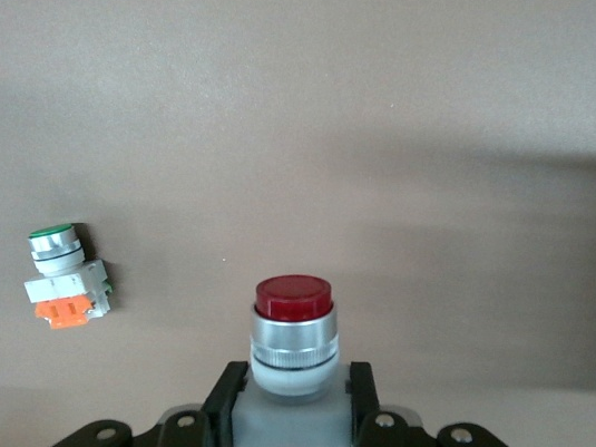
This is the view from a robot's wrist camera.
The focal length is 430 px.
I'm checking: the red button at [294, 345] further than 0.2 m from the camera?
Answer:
no
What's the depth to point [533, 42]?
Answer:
0.252 m
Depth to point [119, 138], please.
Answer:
0.280 m
